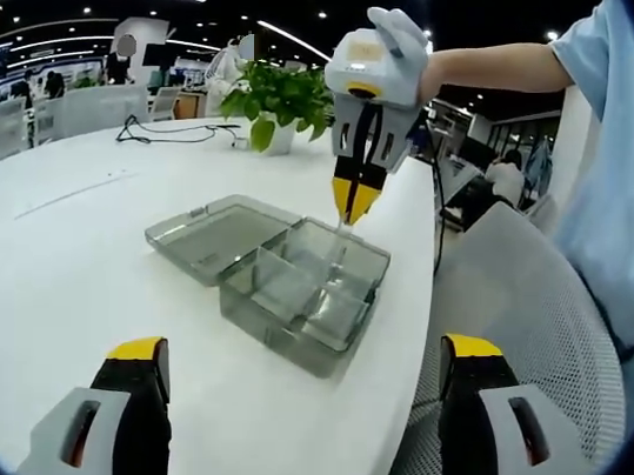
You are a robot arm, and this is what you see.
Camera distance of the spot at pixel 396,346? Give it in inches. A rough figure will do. I'd estimate 9 in.
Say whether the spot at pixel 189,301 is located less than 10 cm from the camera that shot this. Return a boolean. false
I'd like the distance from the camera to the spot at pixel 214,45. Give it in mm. I'd say 3917 mm.
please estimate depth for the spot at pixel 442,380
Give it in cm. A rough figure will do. Somewhere near 8 cm.
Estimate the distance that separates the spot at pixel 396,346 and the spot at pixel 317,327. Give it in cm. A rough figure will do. I'd say 9 cm.
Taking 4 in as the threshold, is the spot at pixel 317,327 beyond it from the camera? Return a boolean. true
